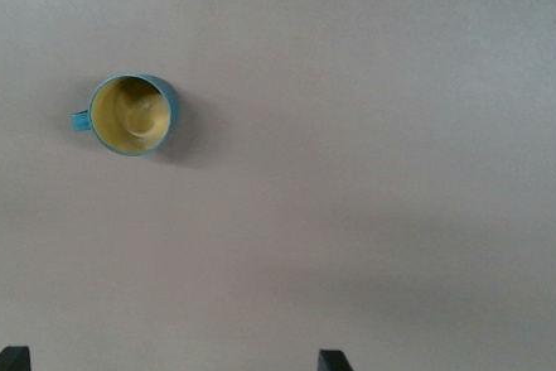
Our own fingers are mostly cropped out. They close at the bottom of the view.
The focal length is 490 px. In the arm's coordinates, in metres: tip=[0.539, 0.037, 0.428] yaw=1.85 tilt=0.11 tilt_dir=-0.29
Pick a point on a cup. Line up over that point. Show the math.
Cup: at (134, 110)
Going straight down, the gripper lands at: (219, 158)
Gap right in the picture: about -0.099 m
Gap up in the picture: about 0.058 m
Picture right, in the arm's axes = (cos(yaw), sin(yaw)) = (cos(1.85), sin(1.85)) = (-0.276, 0.961)
Picture up, in the arm's axes = (-sin(yaw), cos(yaw)) = (-0.961, -0.276)
Move = gap right * picture right + gap up * picture up = -0.099 * (-0.276, 0.961) + 0.058 * (-0.961, -0.276) = (-0.028, -0.111) m
Target = tip + move = (0.539, 0.037) + (-0.028, -0.111) = (0.511, -0.074) m
Length of the move = sqrt((-0.028)^2 + (-0.111)^2) = 0.114 m
Lined up before moving (within 0.02 m)? 0.114 >= 0.02, so no
